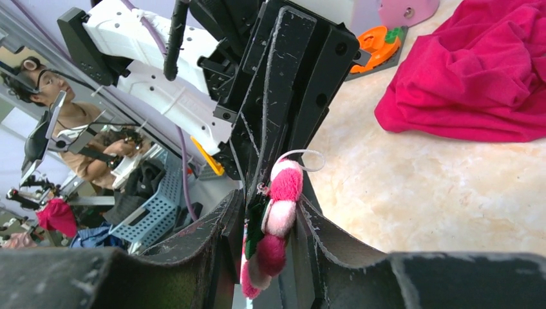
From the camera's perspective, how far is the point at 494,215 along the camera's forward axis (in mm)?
294

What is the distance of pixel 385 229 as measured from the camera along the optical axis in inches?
14.38

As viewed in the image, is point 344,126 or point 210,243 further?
point 344,126

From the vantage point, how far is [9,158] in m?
2.931

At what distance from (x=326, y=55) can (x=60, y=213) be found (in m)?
2.932

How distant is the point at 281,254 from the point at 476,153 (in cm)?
35.0

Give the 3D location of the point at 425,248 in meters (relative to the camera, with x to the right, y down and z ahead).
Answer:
(0.176, 0.107, 0.319)

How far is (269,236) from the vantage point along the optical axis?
0.116 m

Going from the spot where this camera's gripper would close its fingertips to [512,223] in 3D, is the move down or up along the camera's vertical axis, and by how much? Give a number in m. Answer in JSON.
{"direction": "down", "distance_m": 0.048}

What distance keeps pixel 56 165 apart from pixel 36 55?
3165 mm

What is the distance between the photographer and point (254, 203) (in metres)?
0.147

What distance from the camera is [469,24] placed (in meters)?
0.463

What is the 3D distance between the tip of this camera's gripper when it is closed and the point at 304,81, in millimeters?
76

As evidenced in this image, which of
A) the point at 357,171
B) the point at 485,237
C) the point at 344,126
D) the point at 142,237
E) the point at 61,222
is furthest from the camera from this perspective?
the point at 61,222

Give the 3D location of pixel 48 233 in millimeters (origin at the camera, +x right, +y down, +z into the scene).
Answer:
(-2154, 737, 2636)

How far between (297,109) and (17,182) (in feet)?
12.676

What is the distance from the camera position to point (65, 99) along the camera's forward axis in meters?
0.726

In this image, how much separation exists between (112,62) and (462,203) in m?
0.500

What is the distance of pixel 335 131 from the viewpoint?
565mm

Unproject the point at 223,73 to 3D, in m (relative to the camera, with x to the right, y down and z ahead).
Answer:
(-0.054, -0.090, 0.300)

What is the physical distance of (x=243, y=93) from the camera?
203mm

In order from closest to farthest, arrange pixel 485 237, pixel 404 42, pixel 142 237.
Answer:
pixel 485 237
pixel 404 42
pixel 142 237

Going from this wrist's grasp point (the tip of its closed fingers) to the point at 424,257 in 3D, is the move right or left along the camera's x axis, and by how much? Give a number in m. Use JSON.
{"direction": "right", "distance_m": 0.022}

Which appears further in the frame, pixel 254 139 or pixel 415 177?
pixel 415 177

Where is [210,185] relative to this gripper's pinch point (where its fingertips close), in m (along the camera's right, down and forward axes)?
(-0.170, 0.061, 0.627)

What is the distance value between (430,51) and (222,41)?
1.062 ft
